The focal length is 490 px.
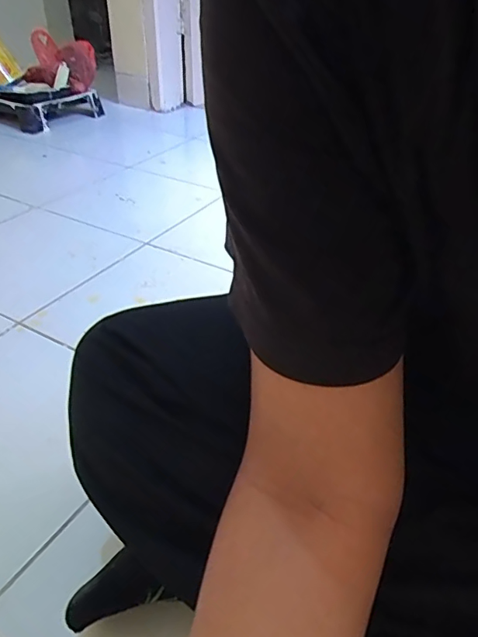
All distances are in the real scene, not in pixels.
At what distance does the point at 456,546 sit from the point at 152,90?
1497 millimetres

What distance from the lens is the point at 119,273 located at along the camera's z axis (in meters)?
0.841

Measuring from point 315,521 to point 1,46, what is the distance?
1.463m

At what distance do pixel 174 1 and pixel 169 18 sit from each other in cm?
4.5

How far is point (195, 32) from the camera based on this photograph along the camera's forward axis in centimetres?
150.7

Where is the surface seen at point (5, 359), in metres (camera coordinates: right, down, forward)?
(-0.324, 0.056, 0.685)

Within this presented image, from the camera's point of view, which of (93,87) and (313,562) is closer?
(313,562)

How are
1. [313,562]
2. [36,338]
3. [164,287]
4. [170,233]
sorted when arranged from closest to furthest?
[313,562]
[36,338]
[164,287]
[170,233]

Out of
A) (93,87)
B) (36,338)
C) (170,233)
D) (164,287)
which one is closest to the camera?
(36,338)

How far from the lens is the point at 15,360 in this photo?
2.274 feet

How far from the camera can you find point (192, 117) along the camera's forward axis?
5.431 ft

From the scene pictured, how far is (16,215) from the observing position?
0.987m

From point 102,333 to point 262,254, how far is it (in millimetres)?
182

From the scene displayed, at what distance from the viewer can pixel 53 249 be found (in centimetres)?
106.2

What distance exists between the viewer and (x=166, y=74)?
1510 mm

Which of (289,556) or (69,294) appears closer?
(289,556)

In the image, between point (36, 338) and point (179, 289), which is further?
point (179, 289)

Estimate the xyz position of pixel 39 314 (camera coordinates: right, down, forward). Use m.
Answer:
(-0.302, -0.006, 0.752)

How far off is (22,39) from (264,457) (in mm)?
1504

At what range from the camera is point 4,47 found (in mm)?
1296

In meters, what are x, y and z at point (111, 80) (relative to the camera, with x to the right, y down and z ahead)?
(-0.384, -0.715, 1.488)

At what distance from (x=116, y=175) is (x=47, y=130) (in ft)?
1.210

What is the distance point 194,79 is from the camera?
1.591 meters
